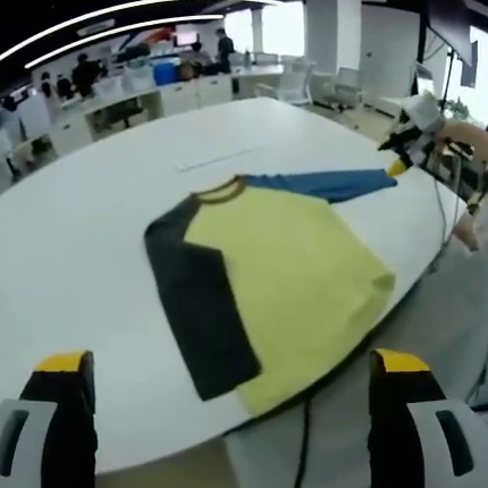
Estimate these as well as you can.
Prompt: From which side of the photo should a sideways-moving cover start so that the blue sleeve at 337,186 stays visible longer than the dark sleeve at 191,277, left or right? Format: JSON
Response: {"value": "left"}

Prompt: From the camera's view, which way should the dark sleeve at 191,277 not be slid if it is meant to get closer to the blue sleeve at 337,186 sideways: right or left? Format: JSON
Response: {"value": "left"}

